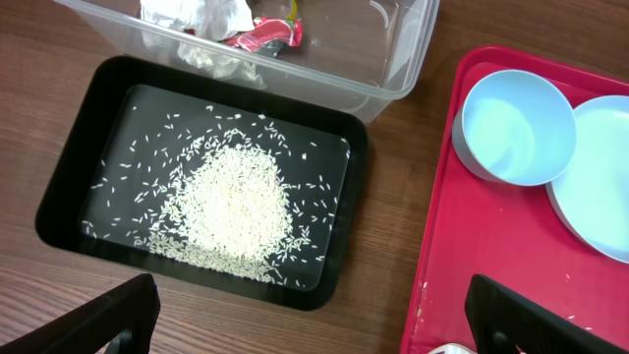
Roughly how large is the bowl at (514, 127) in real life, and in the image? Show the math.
Physical span ≈ 12.4 cm
Edge pixels: (456, 117), (575, 136)
Span in the image = √((575 - 456)² + (136 - 117)²) = 121 px
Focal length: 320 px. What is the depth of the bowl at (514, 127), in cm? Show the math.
Depth = focal length · physical span / span in the image = 320 · 12.4 / 121 = 32.8 cm
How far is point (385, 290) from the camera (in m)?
0.325
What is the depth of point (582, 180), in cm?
35.5
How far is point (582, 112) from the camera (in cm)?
36.4
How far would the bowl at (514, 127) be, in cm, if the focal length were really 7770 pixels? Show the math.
Depth = focal length · physical span / span in the image = 7770 · 12.4 / 121 = 796.3 cm
